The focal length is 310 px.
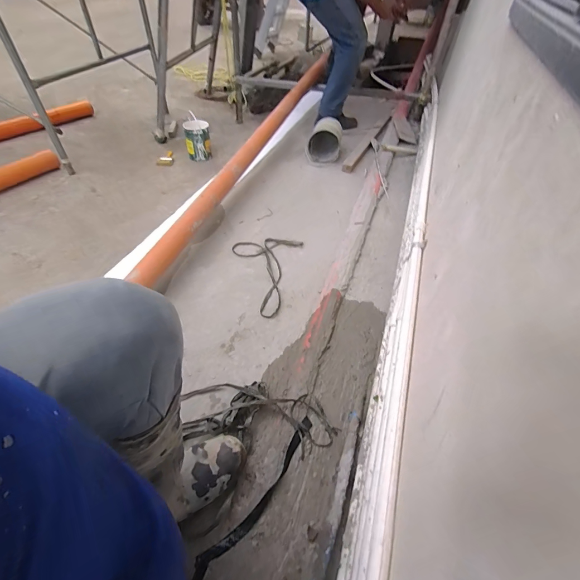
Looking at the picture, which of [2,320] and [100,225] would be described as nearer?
[2,320]

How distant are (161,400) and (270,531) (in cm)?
41.9

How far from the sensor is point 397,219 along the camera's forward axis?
1413 millimetres

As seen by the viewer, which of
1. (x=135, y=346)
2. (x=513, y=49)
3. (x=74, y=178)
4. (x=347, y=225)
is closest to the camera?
(x=135, y=346)

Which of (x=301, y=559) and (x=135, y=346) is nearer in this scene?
(x=135, y=346)

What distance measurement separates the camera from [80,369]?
325 mm

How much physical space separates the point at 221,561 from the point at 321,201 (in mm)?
1340

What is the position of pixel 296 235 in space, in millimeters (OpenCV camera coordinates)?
(26, -229, 1308)

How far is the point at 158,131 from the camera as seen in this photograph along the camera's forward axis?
246.6cm

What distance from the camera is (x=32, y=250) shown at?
1.49 metres

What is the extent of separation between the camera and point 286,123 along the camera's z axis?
8.189ft

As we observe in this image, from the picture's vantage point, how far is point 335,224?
1348mm

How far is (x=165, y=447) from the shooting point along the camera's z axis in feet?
1.63

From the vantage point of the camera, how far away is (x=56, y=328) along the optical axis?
0.32 m

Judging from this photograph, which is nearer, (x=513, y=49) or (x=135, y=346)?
(x=135, y=346)

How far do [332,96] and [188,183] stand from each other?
1.05 meters

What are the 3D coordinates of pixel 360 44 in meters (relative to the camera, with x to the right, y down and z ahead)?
(0.399, -1.391, 1.813)

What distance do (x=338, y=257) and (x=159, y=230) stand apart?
0.75 m

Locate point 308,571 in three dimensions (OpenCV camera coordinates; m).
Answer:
(0.034, 0.532, 0.591)

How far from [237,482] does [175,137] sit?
2.63 metres

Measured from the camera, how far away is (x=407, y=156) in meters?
1.77

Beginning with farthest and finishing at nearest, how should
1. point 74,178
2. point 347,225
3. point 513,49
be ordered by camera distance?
point 74,178
point 347,225
point 513,49

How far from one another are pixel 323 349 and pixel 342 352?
0.06 m
